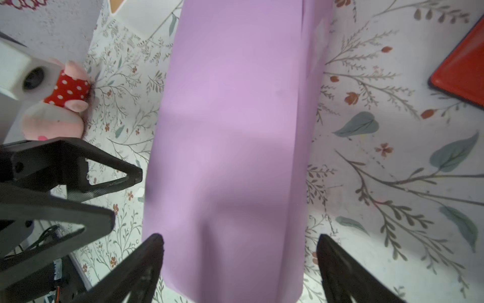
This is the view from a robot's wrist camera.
How far does the lilac paper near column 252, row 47 sit from the gripper fingertips?
A. 19.3 cm
B. 11.3 cm
Answer: B
